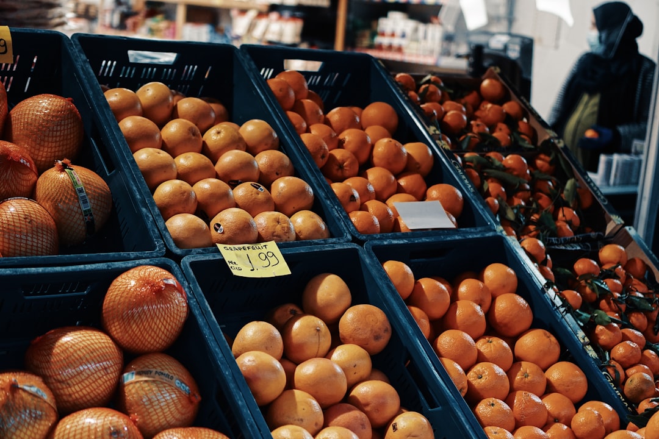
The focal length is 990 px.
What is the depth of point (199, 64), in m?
2.073
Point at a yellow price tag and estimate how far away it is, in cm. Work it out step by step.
Pixel: (255, 260)
Edge pixels: (219, 251), (288, 266)
Size in the image = √((288 − 219)² + (266 − 251)²) = 71 px
True size ≈ 11.4 cm
Distance from the camera = focal length × true size ÷ size in the image = 990 × 11.4 ÷ 71 = 159.0 cm
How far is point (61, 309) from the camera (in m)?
1.473
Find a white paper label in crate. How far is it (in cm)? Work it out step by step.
Pixel: (423, 214)
Edge pixels: (393, 205), (454, 225)
Size in the image = √((454 − 393)² + (225 − 205)²) = 64 px
True size ≈ 12.5 cm
Distance from the camera = focal length × true size ÷ size in the image = 990 × 12.5 ÷ 64 = 193.4 cm
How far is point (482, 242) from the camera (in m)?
1.900
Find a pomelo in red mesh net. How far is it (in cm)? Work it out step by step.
Pixel: (76, 366)
Edge pixels: (30, 344), (116, 386)
Size in the image = √((116 − 30)² + (386 − 344)²) = 96 px
True size ≈ 13.5 cm
Distance from the camera = focal length × true size ÷ size in the image = 990 × 13.5 ÷ 96 = 139.2 cm
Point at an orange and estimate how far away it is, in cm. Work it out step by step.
Pixel: (295, 411)
Edge pixels: (266, 407), (322, 415)
Size in the image = √((322 − 266)² + (415 − 407)²) = 57 px
True size ≈ 8.4 cm
Distance from the camera = focal length × true size ÷ size in the image = 990 × 8.4 ÷ 57 = 145.9 cm
